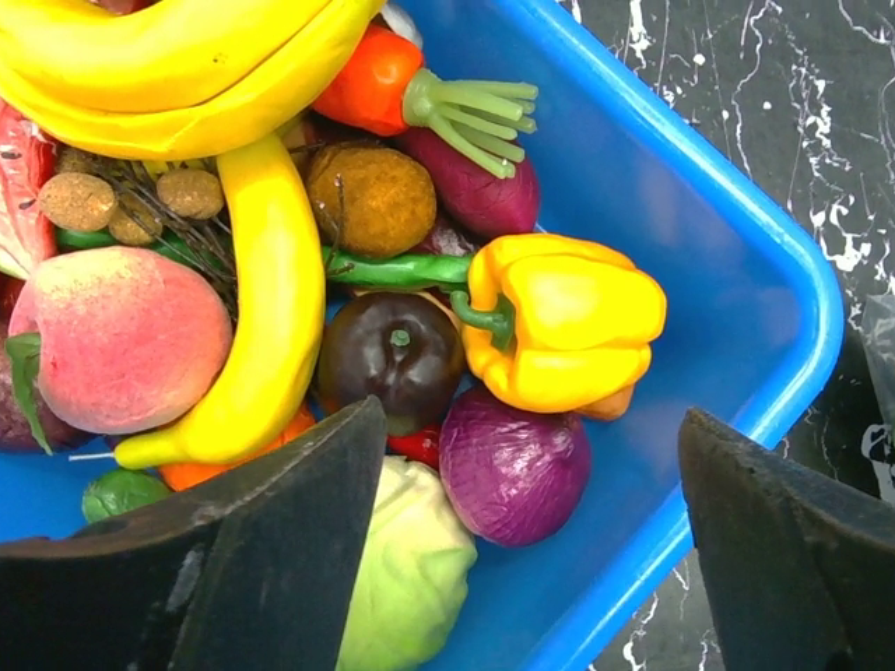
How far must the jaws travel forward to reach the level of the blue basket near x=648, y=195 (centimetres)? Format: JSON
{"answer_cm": 12.0}
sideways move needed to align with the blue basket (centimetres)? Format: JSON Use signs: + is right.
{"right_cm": 4.6}
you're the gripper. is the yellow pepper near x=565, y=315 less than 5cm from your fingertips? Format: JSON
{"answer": false}
